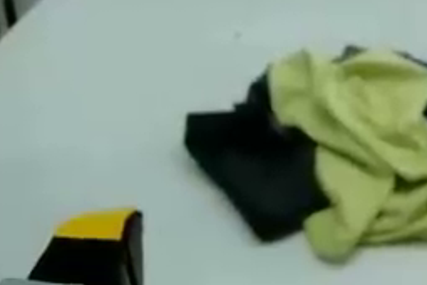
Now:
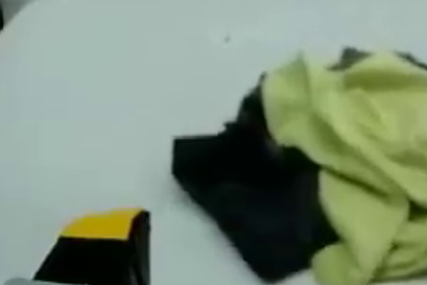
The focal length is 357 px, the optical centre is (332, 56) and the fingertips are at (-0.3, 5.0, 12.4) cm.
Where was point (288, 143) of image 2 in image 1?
[290, 123]
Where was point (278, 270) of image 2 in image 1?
[274, 231]
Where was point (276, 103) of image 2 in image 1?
[280, 88]
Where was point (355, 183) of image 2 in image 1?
[348, 158]
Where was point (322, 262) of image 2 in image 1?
[313, 225]
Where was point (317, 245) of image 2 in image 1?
[310, 210]
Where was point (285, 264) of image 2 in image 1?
[280, 225]
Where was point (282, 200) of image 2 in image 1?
[281, 170]
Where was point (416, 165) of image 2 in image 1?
[403, 144]
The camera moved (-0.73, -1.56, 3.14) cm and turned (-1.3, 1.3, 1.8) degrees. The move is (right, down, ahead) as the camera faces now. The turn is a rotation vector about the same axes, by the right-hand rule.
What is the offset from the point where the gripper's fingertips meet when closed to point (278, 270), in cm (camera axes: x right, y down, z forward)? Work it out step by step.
Match in image 1: (274, 231)
Lens distortion: too large to triangulate
Estimated depth ≈ 18.1 cm
Right of the camera ≈ -3.2 cm
Down from the camera ≈ 12.5 cm
From the fingertips = (right, down, depth) − fingertips = (-3.2, 12.5, 18.1) − (-0.3, 5.0, 12.4) = (-2.9, 7.5, 5.7) cm
Between the fingers? no
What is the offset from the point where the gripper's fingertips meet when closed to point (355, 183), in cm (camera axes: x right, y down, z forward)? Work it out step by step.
Match in image 1: (348, 158)
Lens distortion: too large to triangulate
Estimated depth ≈ 23.3 cm
Right of the camera ≈ 1.6 cm
Down from the camera ≈ 8.6 cm
From the fingertips = (right, down, depth) − fingertips = (1.6, 8.6, 23.3) − (-0.3, 5.0, 12.4) = (1.9, 3.6, 10.9) cm
Between the fingers? no
